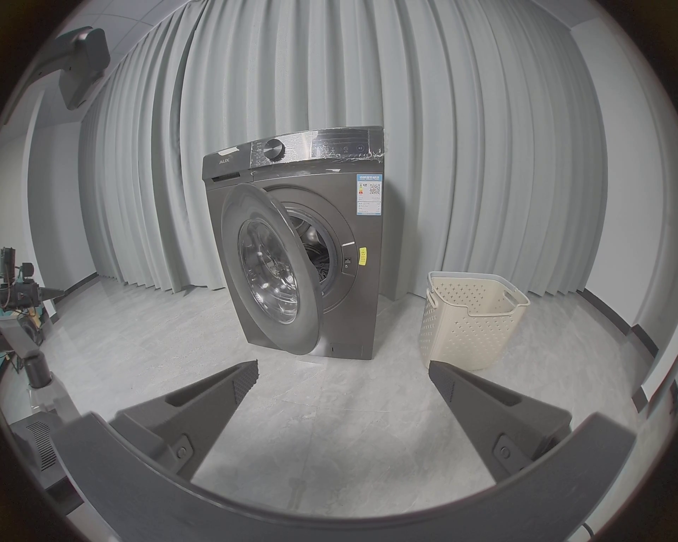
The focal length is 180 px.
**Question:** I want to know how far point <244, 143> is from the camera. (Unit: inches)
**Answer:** 17.8 inches

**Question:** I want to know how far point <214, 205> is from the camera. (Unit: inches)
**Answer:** 21.5 inches

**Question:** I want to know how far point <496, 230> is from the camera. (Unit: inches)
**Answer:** 35.8 inches

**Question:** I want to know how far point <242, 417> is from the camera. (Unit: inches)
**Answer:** 19.6 inches

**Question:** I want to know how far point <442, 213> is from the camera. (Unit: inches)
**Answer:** 36.9 inches

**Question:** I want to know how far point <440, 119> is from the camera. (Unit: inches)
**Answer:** 28.5 inches

